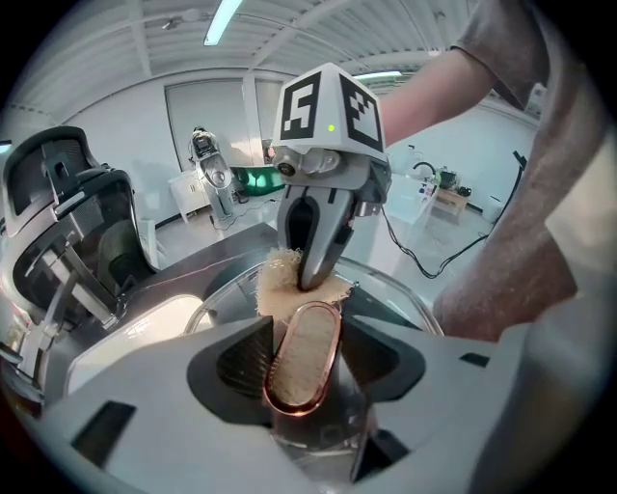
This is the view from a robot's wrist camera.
The scrubber at column 281, row 288 lies at roughly 12.2 cm from the camera.
Along the camera's viewing axis, the lid at column 410, row 301 is 16.4 cm out.
Comparing how far the point at column 241, row 260 and the point at column 249, row 192 are from the camera, the farther is the point at column 249, row 192.
Relative to the camera, the point at column 277, row 302 sits at a depth of 11.5 cm.
